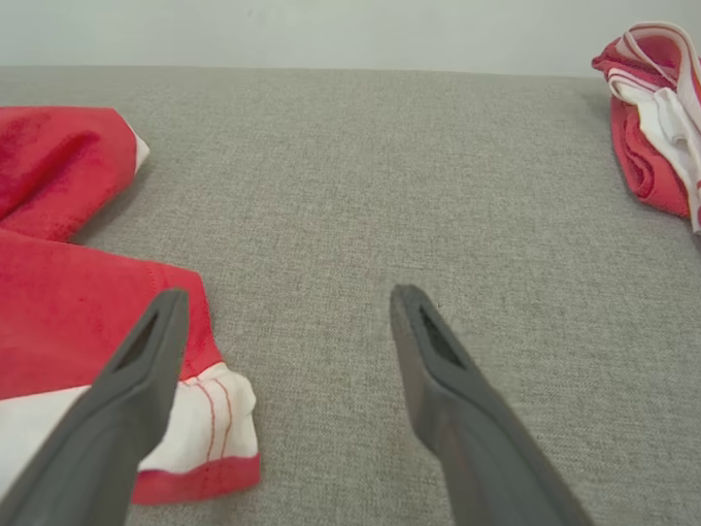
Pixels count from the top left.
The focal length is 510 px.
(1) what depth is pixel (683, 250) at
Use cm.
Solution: 23.4
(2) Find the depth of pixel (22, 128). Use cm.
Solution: 21.7
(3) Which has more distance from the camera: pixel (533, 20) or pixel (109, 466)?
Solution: pixel (533, 20)
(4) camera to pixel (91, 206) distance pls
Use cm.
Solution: 21.9
